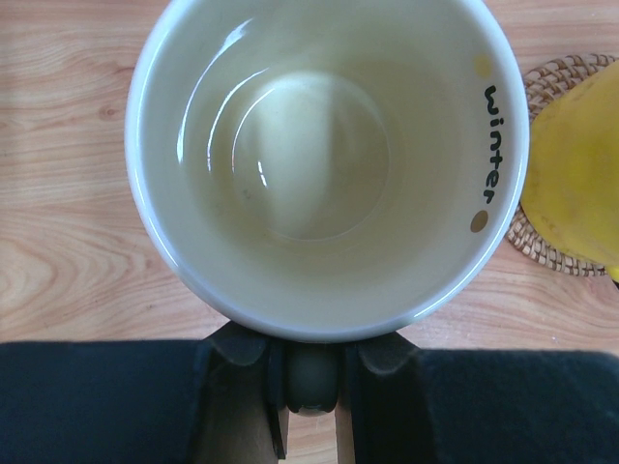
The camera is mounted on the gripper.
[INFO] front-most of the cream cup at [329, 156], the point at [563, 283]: The cream cup at [329, 156].
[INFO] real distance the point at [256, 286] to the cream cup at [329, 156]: 6.8 cm.
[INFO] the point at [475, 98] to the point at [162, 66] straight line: 7.1 cm.
